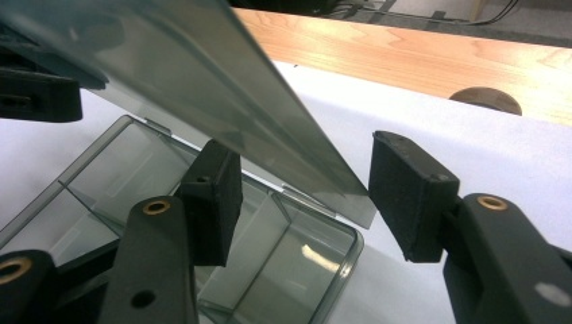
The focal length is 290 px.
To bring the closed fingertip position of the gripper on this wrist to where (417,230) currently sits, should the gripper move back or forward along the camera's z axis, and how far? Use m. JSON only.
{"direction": "back", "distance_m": 0.030}

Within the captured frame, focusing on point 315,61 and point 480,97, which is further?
point 315,61

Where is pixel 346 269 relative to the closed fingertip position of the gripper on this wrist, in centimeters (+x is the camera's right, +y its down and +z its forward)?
(1.7, 3.8, 1.4)

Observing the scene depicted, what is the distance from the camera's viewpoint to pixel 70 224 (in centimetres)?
21.6

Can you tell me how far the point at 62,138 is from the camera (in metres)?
0.30

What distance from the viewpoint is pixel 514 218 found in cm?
6.9

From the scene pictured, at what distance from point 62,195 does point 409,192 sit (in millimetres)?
228

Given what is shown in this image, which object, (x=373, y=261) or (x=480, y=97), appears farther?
(x=480, y=97)

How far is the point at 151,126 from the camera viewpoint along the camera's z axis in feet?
0.70

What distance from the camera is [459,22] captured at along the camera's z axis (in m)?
1.26

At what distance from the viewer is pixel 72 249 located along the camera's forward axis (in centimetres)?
17.5

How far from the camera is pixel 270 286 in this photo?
0.17 metres

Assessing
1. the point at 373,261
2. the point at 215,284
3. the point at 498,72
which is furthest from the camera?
the point at 498,72

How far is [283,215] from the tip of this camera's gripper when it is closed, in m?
0.06

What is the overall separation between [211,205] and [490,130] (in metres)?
0.19

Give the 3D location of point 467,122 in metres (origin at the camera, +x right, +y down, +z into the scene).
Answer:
(0.121, -0.027, 0.193)

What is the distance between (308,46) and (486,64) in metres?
0.17

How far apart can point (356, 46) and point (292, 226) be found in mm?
206

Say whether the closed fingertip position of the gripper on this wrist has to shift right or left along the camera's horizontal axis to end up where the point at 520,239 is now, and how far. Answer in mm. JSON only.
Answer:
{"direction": "right", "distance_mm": 41}

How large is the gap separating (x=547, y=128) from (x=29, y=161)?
433mm

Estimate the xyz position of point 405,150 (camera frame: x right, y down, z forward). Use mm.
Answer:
(39, -4, 95)

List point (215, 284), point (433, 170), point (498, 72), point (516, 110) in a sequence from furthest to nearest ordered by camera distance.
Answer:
point (498, 72)
point (516, 110)
point (215, 284)
point (433, 170)

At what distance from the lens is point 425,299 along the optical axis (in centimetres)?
14.4

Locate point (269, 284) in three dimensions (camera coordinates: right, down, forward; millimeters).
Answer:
(-9, 69, 166)

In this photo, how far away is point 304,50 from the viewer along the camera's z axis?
315mm

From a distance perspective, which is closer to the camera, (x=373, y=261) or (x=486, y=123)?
(x=373, y=261)

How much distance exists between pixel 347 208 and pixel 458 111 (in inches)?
5.38
